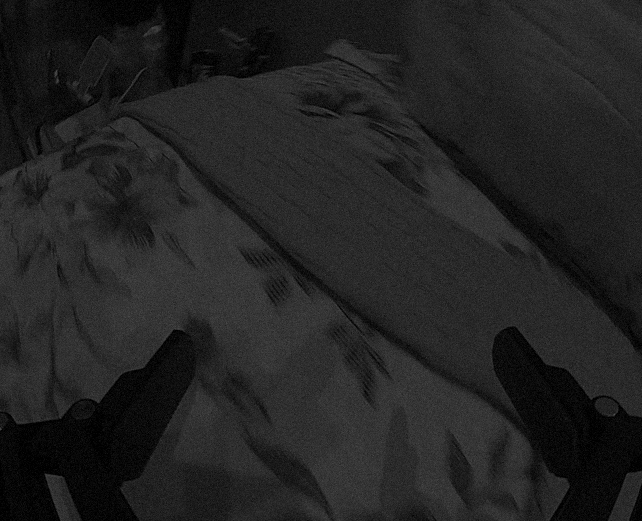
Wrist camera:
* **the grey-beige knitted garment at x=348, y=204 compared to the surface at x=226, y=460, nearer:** surface at x=226, y=460
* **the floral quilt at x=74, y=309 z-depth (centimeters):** 12.8
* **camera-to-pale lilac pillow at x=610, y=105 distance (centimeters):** 18.2
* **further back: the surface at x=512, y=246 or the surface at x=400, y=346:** surface at x=512, y=246
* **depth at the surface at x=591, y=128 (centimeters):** 19.8
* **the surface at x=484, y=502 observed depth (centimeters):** 15.9
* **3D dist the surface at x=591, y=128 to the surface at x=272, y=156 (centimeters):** 23.7
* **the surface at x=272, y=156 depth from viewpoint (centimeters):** 22.1
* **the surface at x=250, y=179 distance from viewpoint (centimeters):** 20.6
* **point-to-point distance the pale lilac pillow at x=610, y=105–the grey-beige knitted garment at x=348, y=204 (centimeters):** 21.5
